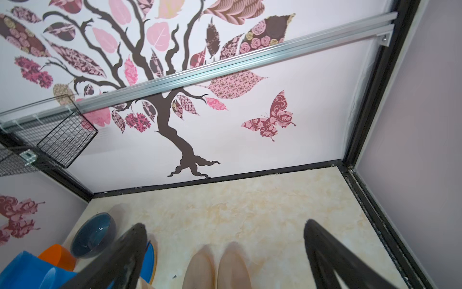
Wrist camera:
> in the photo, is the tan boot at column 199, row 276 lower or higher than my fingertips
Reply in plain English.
In the photo, the tan boot at column 199, row 276 appears lower than the fingertips.
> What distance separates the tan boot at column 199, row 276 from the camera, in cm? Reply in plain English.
43.0 centimeters or so.
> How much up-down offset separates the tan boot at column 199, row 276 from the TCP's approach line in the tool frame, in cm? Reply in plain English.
You need 40.9 centimeters down.
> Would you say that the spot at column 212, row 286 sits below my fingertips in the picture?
Yes.
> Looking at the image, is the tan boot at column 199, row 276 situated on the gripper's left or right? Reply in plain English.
The answer is left.
